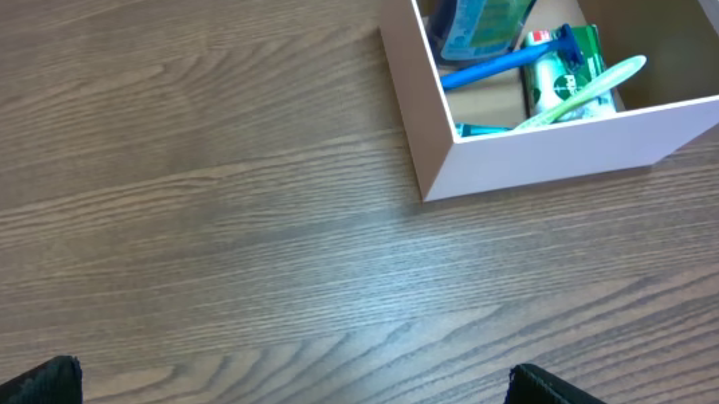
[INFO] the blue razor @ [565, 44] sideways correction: right by 0.214 metres
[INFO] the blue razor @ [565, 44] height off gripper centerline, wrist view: up by 0.050 metres
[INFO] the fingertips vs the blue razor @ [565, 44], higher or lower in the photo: lower
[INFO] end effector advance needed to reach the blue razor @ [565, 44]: 0.302 metres
